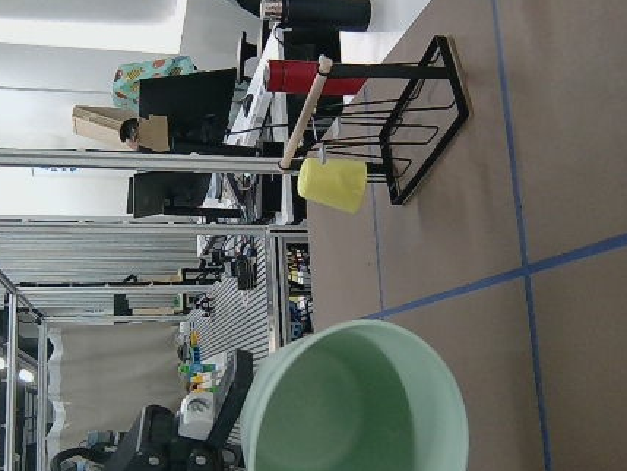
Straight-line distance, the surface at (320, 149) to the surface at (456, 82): 18.9 centimetres.
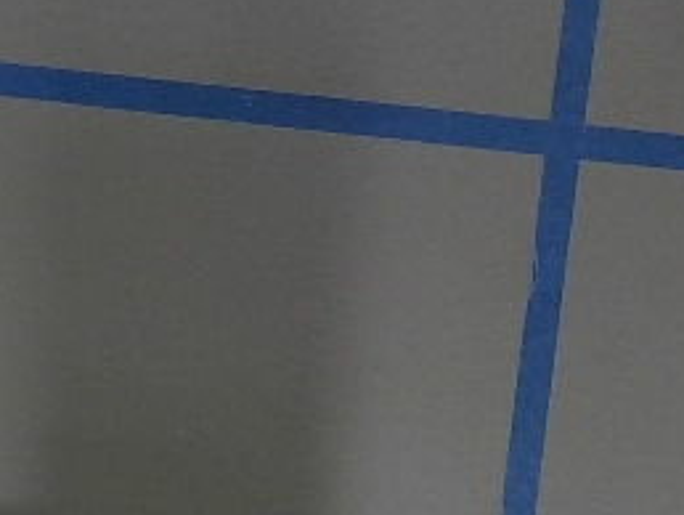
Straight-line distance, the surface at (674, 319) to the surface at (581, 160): 5.3 centimetres.
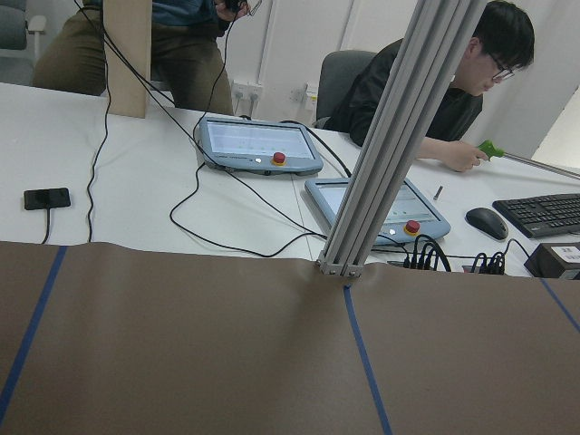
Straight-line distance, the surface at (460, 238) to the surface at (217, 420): 74.5 centimetres.
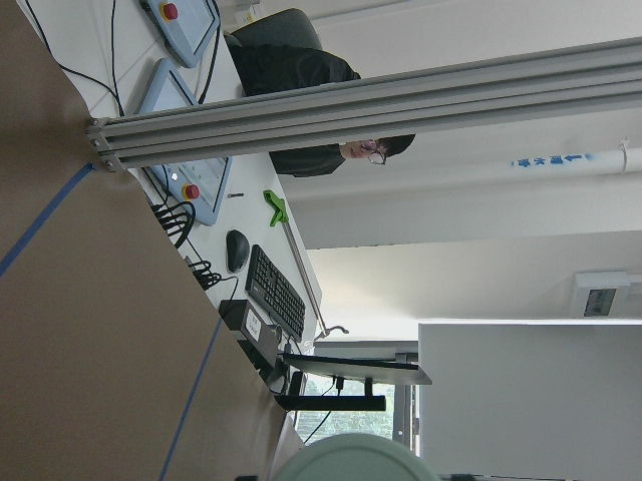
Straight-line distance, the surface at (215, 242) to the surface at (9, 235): 60.7 centimetres.
